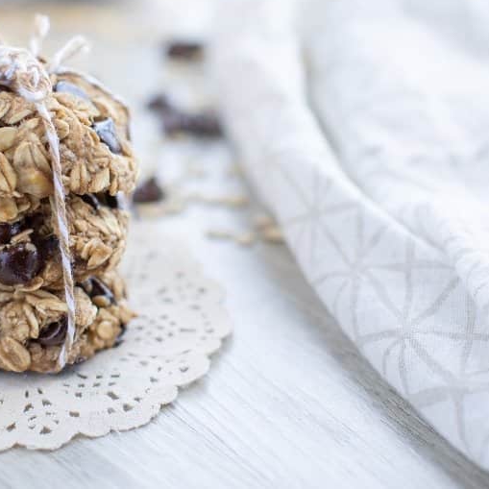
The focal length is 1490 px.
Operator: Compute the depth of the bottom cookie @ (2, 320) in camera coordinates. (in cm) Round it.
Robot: Approximately 38 centimetres
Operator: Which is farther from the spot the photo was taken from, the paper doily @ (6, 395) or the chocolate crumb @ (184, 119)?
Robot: The chocolate crumb
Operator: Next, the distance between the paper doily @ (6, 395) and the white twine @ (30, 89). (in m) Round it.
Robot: Approximately 0.08 metres
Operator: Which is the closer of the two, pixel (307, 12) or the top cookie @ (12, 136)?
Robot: The top cookie @ (12, 136)
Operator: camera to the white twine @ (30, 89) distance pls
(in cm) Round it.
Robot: Approximately 37 centimetres
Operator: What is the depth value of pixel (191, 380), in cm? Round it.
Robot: Approximately 38 centimetres
